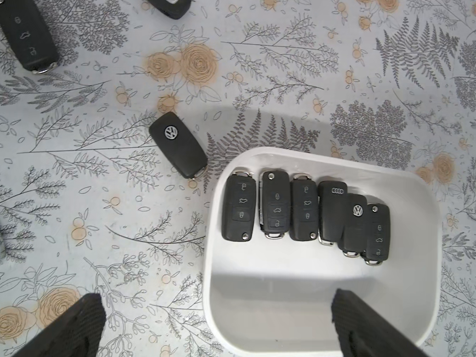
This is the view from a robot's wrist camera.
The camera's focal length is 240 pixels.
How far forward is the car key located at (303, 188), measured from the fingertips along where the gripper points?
16.6cm.
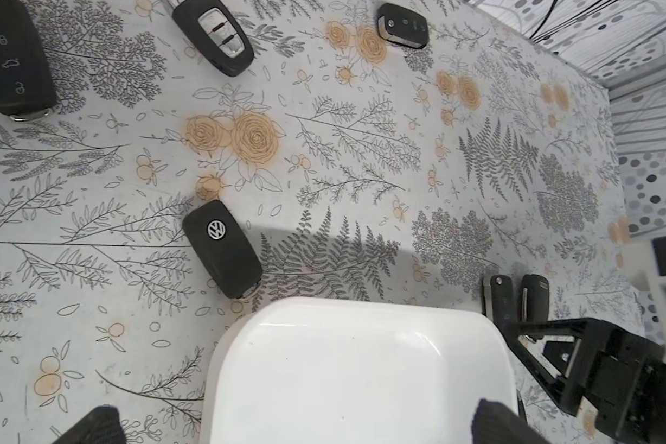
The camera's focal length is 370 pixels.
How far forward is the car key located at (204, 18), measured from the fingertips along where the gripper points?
24.8cm.
